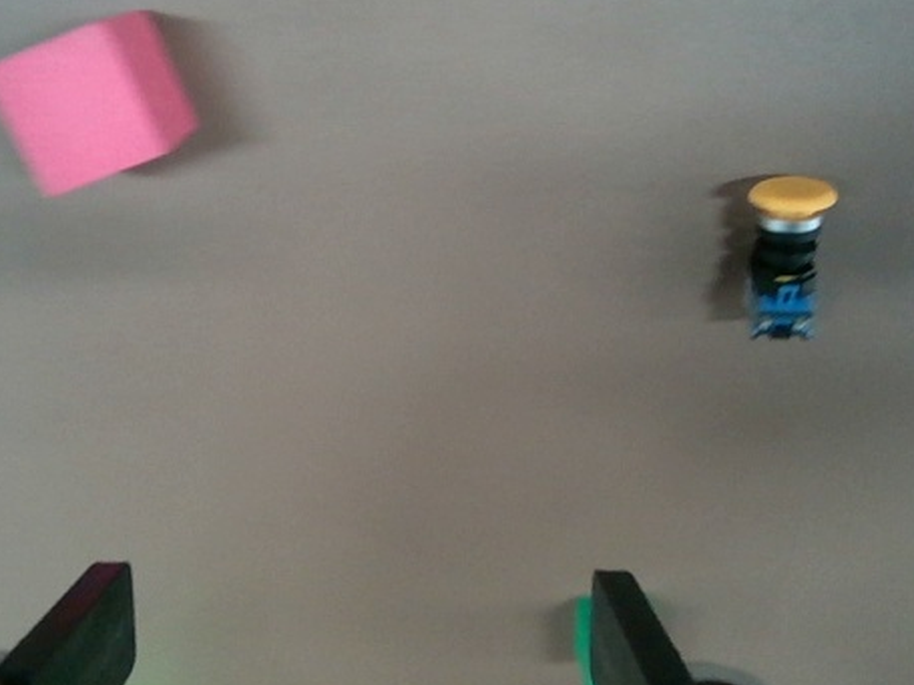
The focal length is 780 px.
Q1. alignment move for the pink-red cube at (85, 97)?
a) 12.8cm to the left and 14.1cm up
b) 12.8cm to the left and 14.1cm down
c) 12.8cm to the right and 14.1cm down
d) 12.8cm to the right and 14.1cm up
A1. a

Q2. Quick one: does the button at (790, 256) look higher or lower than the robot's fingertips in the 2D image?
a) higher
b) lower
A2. a

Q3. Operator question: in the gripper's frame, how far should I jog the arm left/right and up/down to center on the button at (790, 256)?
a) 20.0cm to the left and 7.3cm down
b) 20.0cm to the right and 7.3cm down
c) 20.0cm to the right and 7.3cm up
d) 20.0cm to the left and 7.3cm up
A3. c

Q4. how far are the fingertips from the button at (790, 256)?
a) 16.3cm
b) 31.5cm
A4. b

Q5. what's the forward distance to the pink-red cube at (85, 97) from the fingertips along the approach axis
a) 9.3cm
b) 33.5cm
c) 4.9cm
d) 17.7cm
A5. d

